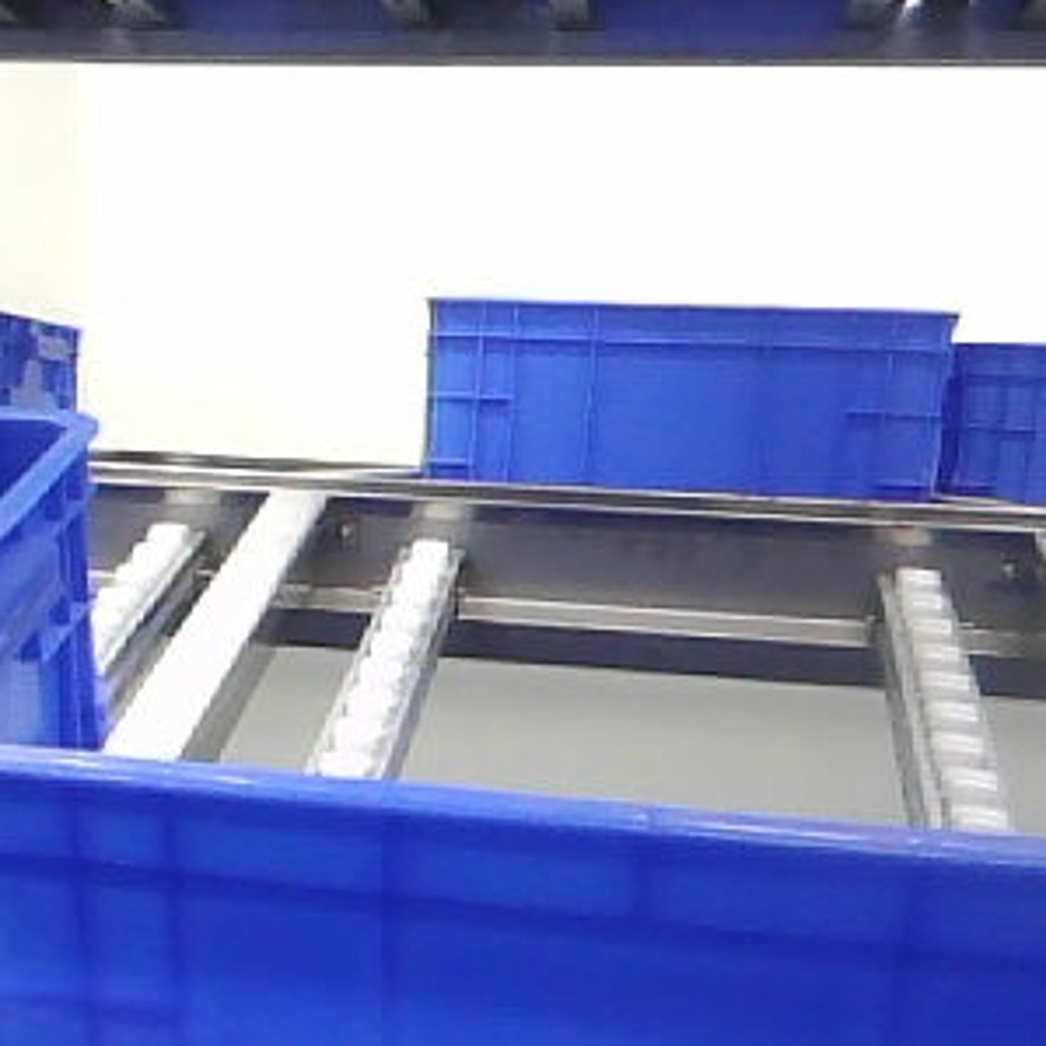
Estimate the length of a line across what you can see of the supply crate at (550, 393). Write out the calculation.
Actual size ≈ 41.5 cm
Opposite edges: (432, 390), (943, 406)
Size in pixels = √((943 − 432)² + (406 − 390)²) = 511 px
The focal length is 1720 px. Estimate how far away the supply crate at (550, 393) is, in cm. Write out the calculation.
Depth = focal length × actual size ÷ size in pixels = 1720 × 41.5 ÷ 511 = 139.7 cm
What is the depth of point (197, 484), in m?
1.163
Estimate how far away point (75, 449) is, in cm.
75.2
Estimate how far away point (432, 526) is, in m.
1.131
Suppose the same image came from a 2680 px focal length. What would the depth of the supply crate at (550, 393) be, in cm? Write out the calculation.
Depth = focal length × actual size ÷ size in pixels = 2680 × 41.5 ÷ 511 = 217.7 cm
